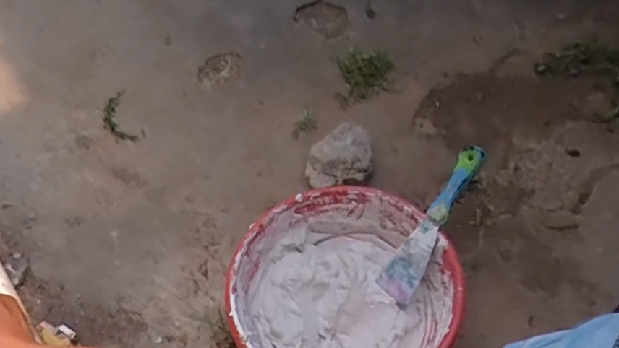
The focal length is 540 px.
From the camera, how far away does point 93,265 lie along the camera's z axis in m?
0.740

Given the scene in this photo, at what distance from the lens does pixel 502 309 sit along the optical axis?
68.0 cm

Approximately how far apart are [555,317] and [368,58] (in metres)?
0.527

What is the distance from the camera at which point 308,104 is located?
0.917m

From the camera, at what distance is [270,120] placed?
2.911ft

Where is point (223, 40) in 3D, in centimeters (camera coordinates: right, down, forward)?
(-16.5, -25.4, 103.4)

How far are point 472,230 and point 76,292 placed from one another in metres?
0.542

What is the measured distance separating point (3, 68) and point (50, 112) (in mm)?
168

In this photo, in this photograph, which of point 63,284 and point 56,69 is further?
point 56,69

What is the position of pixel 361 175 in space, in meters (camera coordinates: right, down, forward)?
(0.074, 0.003, 0.777)

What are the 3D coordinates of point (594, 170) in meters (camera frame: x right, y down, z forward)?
(0.428, -0.006, 0.815)

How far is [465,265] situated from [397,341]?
15.7 centimetres

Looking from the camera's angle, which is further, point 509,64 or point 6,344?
point 509,64

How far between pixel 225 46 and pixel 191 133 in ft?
0.725

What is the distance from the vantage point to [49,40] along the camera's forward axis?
41.72 inches

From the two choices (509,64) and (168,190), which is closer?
(168,190)

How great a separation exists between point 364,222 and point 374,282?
89 millimetres

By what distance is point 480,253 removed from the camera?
734mm

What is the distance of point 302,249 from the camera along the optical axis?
701 mm

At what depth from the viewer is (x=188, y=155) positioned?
0.859 meters

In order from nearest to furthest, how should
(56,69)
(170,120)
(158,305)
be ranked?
(158,305), (170,120), (56,69)

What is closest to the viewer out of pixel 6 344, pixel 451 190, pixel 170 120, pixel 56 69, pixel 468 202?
pixel 6 344

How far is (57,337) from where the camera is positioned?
0.673m
